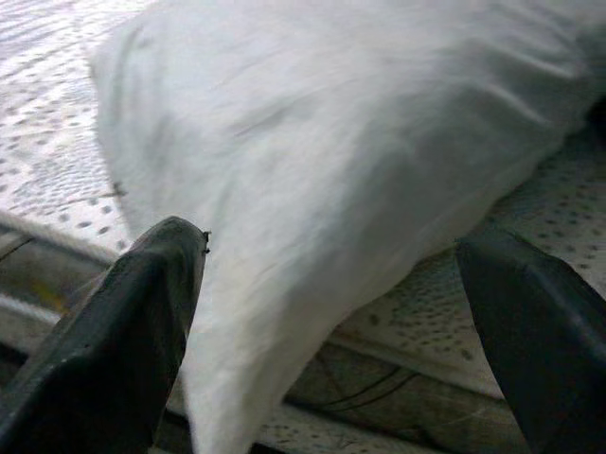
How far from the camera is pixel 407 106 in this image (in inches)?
6.59

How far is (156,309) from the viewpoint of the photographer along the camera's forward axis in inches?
2.67

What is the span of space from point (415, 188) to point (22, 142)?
0.373m

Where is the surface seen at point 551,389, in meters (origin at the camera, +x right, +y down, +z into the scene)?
(0.043, 0.029, 0.067)

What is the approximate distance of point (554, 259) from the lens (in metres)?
0.076

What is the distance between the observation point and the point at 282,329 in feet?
0.445

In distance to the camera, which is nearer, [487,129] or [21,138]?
[487,129]

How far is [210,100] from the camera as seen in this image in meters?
0.194

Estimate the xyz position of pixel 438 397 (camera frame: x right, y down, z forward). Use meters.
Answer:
(0.088, 0.113, 0.251)

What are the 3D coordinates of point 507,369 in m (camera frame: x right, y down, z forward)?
(0.043, 0.030, 0.081)

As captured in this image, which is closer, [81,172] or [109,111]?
[109,111]

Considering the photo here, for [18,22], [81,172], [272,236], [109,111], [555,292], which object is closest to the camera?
[555,292]

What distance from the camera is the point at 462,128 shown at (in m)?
0.186

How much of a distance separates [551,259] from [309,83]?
0.434 ft

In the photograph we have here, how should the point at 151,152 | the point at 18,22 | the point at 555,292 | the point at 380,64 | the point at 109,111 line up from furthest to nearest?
1. the point at 18,22
2. the point at 109,111
3. the point at 151,152
4. the point at 380,64
5. the point at 555,292

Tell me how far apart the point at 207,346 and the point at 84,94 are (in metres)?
0.400

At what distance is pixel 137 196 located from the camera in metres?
0.241

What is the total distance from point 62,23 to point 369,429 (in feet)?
2.135

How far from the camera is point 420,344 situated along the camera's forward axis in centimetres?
26.3

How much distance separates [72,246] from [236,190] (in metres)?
0.196

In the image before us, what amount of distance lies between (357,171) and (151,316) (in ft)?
0.337

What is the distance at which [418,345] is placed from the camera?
10.34 inches

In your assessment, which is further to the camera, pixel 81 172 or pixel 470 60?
pixel 81 172
